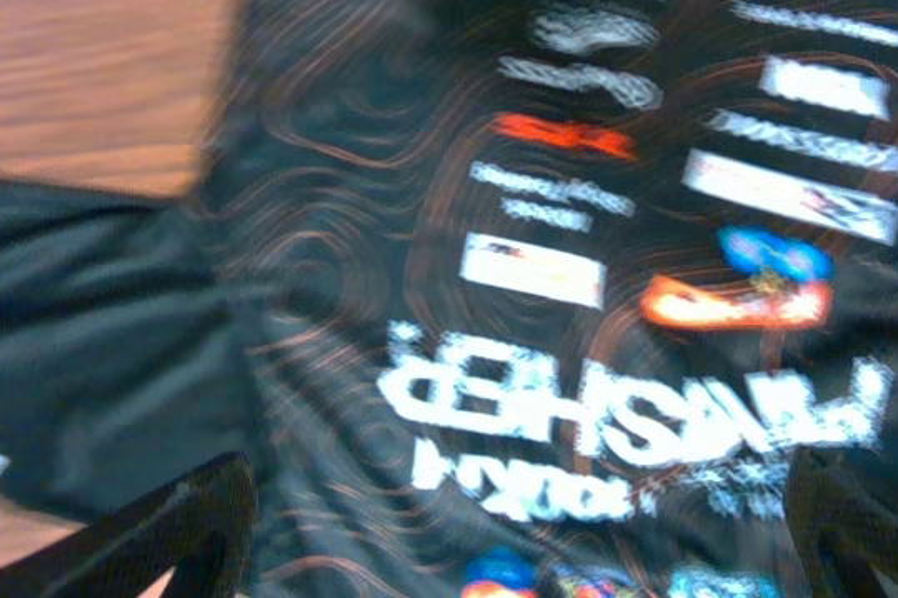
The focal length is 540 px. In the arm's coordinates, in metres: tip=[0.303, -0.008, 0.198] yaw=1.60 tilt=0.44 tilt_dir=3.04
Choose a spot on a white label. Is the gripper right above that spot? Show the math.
White label: at (843, 209)
Where the gripper would land: (494, 359)
Gap right in the image ≈ 0.200 m
Gap up in the image ≈ 0.086 m
Image right, in the arm's axes = (cos(yaw), sin(yaw)) = (cos(1.60), sin(1.60)) = (-0.029, 1.000)
Image up, in the arm's axes = (-sin(yaw), cos(yaw)) = (-1.000, -0.029)
Move = gap right * image right + gap up * image up = 0.200 * (-0.029, 1.000) + 0.086 * (-1.000, -0.029) = (-0.092, 0.198) m
Target = tip + move = (0.303, -0.008) + (-0.092, 0.198) = (0.211, 0.190) m
Length of the move = sqrt((-0.092)^2 + 0.198^2) = 0.218 m
Lined up (within 0.02 m)? 0.218 >= 0.02, so no
